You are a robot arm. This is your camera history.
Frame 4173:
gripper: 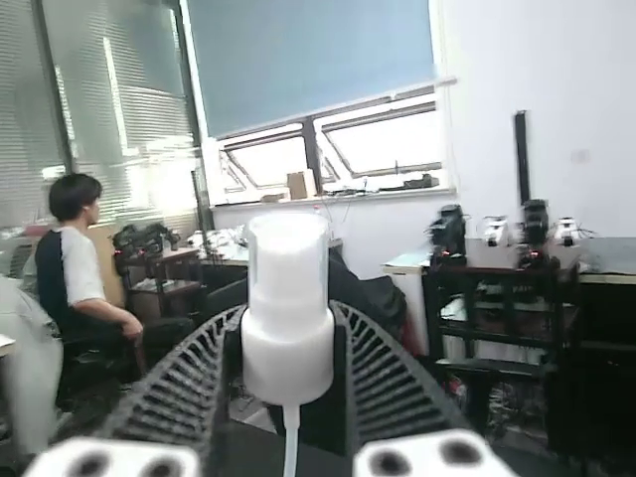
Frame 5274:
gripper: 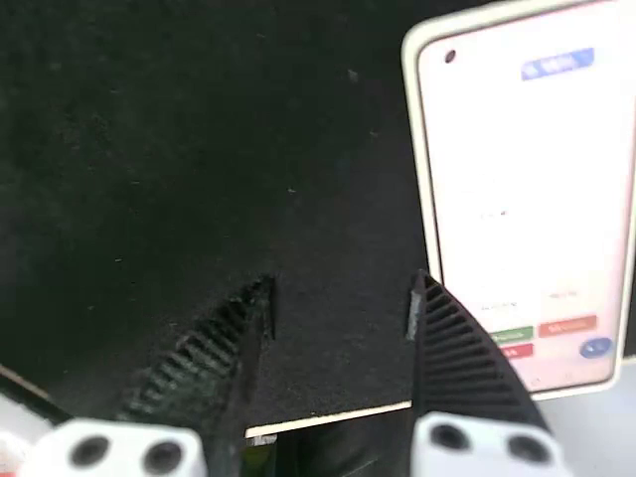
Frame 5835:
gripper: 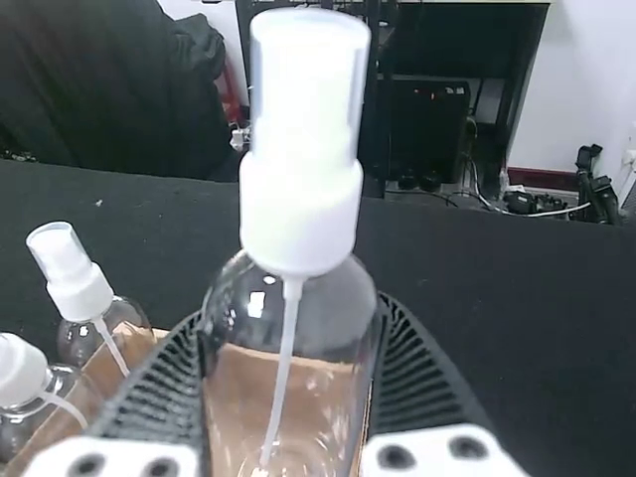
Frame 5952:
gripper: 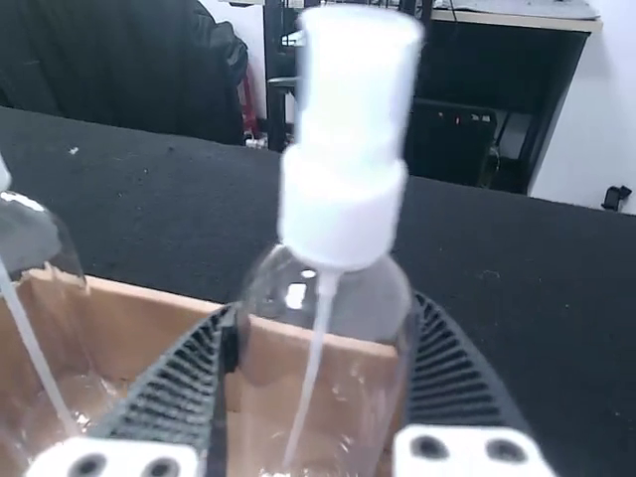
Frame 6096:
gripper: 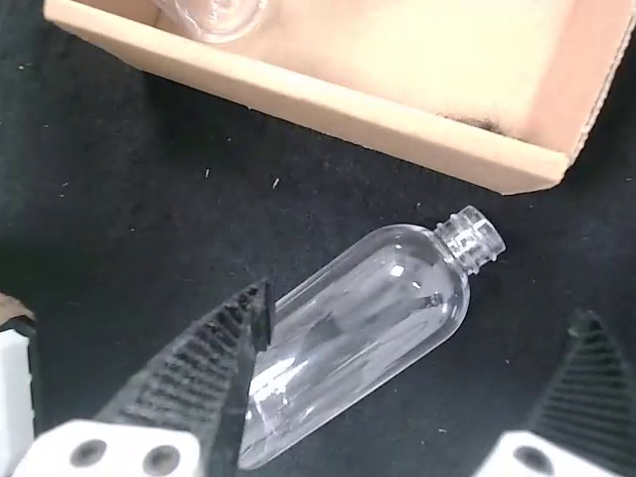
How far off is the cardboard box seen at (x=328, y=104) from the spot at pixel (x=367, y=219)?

6 centimetres or so.

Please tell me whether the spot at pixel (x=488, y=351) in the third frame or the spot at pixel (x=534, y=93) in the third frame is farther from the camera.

The spot at pixel (x=534, y=93) in the third frame.

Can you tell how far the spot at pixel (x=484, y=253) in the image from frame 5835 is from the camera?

35 centimetres or so.

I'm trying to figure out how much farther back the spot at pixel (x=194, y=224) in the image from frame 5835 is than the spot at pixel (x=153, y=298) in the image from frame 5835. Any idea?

The spot at pixel (x=194, y=224) in the image from frame 5835 sits 6 centimetres further back.

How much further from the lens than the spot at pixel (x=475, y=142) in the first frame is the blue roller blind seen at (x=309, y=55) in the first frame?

43 centimetres behind.

